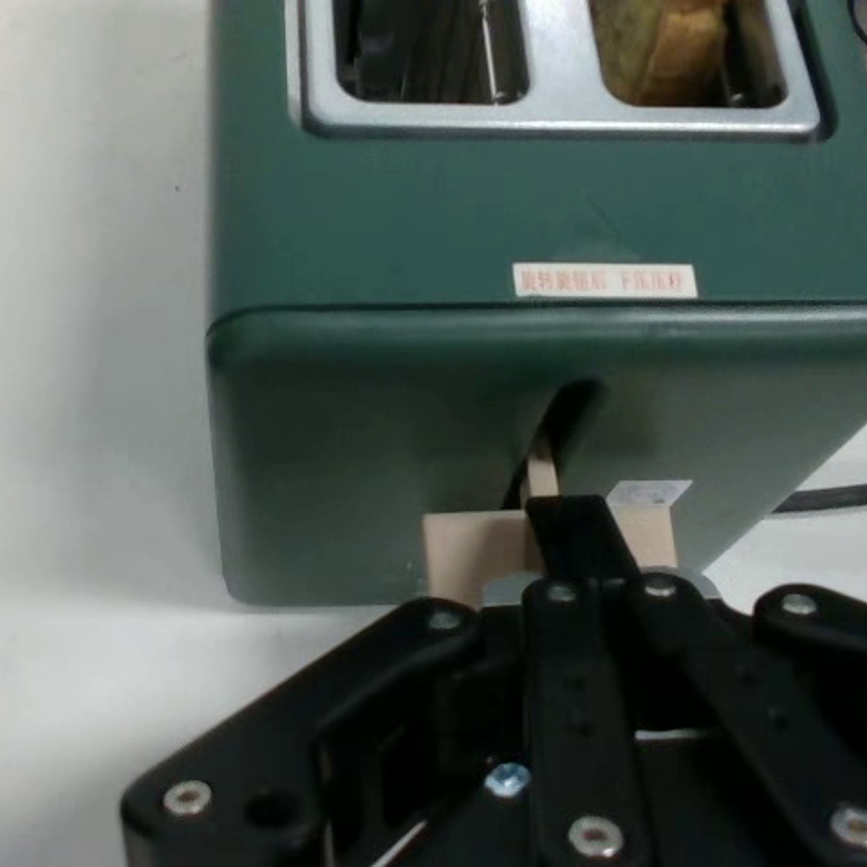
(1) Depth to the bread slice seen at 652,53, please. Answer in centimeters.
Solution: ~22.6 centimetres
